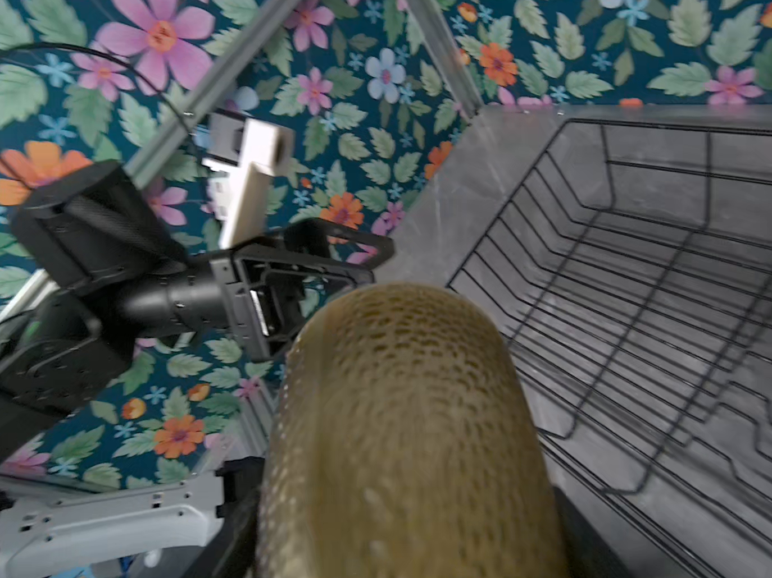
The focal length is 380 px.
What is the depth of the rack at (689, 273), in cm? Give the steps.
Actual size ≈ 49.6 cm
Edge pixels: (682, 123), (682, 565)
Size in the image = 565 - 123 = 442 px
Distance from the camera = focal length · actual size / size in the image = 380 · 49.6 / 442 = 42.6 cm
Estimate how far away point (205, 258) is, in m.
0.277
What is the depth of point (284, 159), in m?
0.272
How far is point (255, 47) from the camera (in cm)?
58.4
